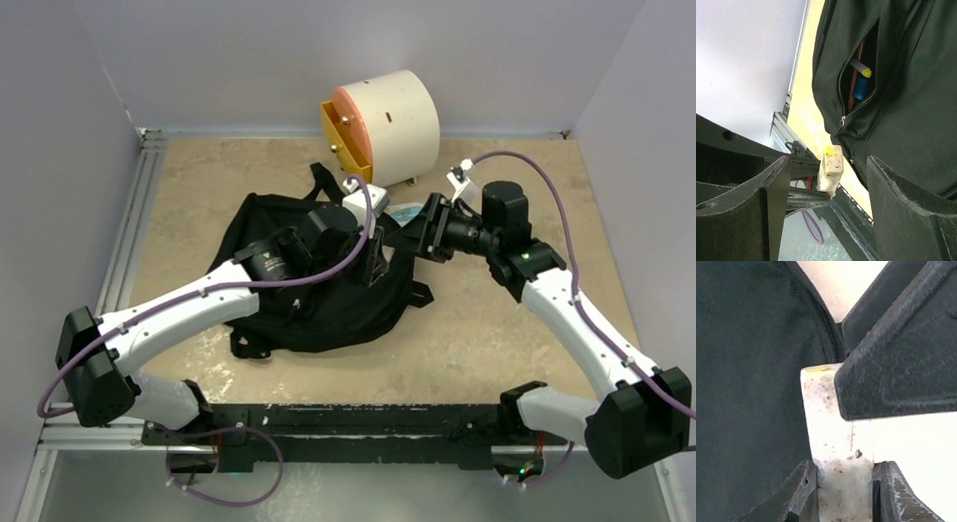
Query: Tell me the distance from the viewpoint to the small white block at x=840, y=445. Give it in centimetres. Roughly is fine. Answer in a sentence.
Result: From where the picture was taken, the small white block at x=840, y=445 is about 14 centimetres away.
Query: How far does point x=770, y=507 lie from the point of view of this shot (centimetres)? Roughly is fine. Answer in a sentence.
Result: Point x=770, y=507 sits 10 centimetres from the camera.
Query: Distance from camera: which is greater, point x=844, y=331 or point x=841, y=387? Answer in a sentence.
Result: Between point x=844, y=331 and point x=841, y=387, the greater distance from the camera belongs to point x=844, y=331.
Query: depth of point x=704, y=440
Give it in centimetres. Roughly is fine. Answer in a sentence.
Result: Measured from the camera, point x=704, y=440 is 28 centimetres away.
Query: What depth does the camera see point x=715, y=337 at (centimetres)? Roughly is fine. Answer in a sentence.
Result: The camera is separated from point x=715, y=337 by 28 centimetres.
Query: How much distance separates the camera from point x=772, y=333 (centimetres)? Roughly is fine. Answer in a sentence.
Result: The distance between the lens and point x=772, y=333 is 28 centimetres.
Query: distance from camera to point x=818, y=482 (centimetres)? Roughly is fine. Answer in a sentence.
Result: The distance from the camera to point x=818, y=482 comes out to 14 centimetres.
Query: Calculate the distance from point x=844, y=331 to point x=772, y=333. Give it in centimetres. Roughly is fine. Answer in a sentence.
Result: The distance of point x=844, y=331 from point x=772, y=333 is about 13 centimetres.
